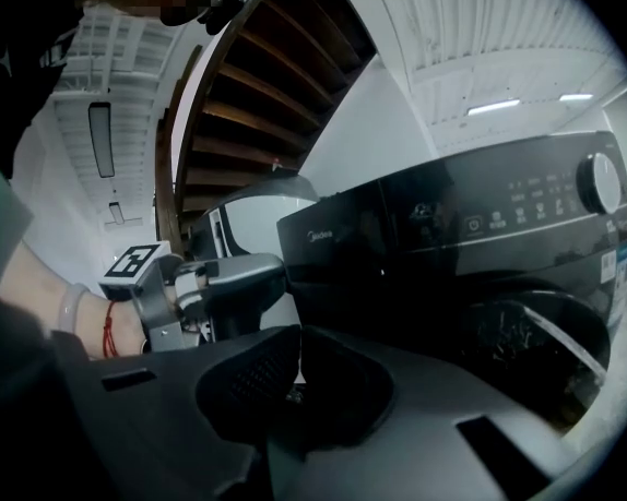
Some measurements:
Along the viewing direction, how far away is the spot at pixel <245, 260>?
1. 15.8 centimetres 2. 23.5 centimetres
1.
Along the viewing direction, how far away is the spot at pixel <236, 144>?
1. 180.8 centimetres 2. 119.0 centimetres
2.
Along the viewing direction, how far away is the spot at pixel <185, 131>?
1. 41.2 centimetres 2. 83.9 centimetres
2.
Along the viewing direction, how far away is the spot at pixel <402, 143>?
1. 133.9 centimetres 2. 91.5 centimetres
1.
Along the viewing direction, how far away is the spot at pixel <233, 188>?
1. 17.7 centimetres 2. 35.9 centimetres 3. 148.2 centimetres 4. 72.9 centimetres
3.
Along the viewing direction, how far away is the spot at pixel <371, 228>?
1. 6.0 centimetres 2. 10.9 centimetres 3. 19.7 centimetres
3.
